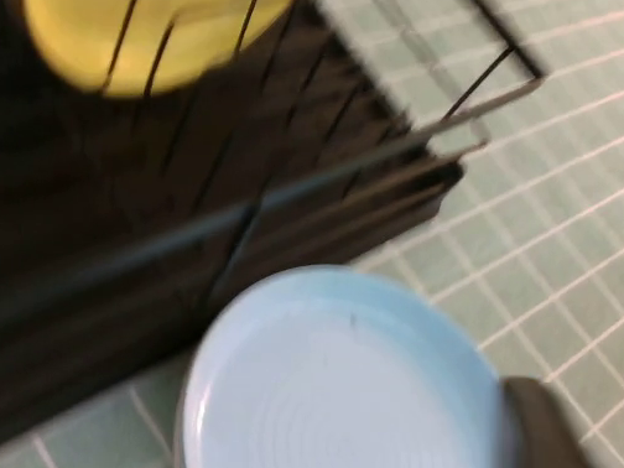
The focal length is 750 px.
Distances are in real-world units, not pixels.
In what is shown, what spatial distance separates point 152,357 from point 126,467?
0.06 meters

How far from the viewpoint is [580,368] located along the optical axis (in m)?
0.51

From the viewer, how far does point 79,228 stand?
418mm

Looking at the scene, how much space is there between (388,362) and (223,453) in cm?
11.7

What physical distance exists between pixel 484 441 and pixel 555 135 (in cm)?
33.0

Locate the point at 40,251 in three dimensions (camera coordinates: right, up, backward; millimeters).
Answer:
(-143, -10, -402)

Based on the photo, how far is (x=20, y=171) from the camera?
0.43 metres

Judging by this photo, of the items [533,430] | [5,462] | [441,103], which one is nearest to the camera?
[533,430]

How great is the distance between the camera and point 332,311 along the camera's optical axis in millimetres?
441

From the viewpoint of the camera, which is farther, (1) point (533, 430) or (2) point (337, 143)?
(2) point (337, 143)

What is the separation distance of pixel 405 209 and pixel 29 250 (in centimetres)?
24.0

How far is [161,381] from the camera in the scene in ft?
1.30

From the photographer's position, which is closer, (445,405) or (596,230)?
(445,405)

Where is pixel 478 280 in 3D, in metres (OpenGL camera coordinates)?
(0.115, -0.032, -0.517)

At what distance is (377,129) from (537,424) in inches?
18.66

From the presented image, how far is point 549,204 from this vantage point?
0.60 metres

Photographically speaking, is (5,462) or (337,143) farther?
(337,143)

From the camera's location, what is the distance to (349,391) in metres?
0.42

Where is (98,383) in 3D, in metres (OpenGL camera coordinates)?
(-0.105, -0.074, -0.377)

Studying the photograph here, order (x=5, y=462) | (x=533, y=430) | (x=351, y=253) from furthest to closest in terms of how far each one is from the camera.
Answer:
(x=351, y=253) → (x=5, y=462) → (x=533, y=430)

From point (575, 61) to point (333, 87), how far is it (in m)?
0.31

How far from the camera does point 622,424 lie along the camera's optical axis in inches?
19.32

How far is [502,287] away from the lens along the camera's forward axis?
1.714 feet
